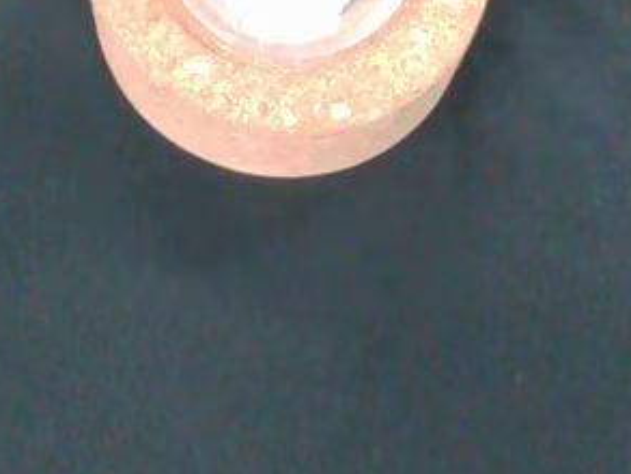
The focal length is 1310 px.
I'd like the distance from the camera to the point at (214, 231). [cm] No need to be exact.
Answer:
27 centimeters
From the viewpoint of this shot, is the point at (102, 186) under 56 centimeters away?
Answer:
yes
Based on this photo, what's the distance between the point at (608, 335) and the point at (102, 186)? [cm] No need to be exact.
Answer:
11 centimeters
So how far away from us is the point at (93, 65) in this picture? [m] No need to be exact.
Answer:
0.27 meters
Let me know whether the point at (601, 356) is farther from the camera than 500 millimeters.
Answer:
no
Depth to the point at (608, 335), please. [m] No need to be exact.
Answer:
0.27 meters
